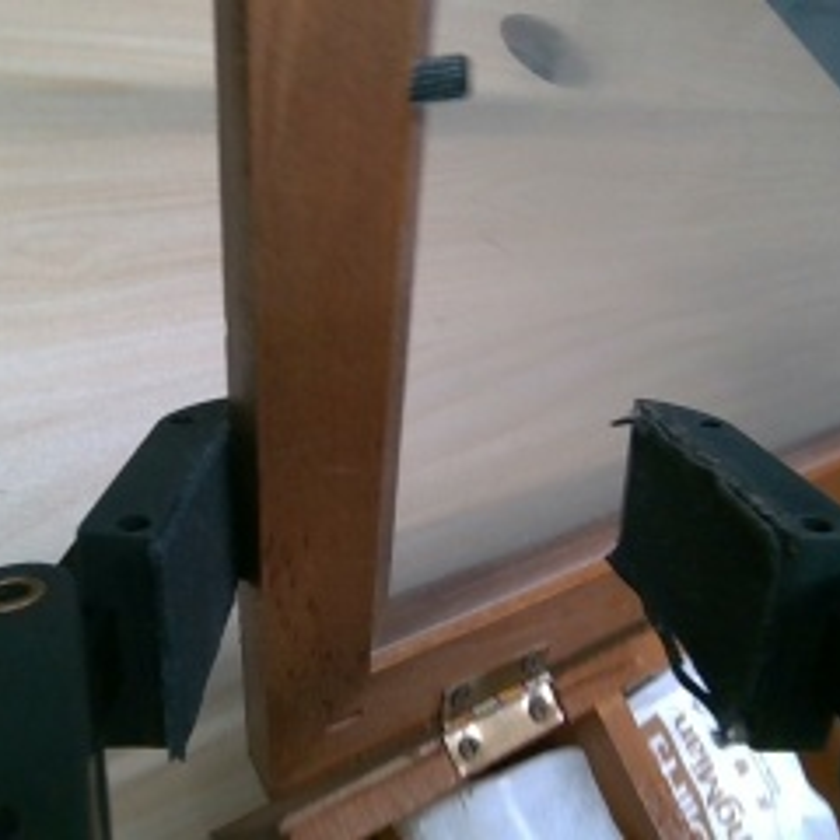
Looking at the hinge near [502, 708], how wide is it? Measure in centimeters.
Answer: 1.3 centimeters.
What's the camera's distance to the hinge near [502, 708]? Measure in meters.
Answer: 0.132 meters.
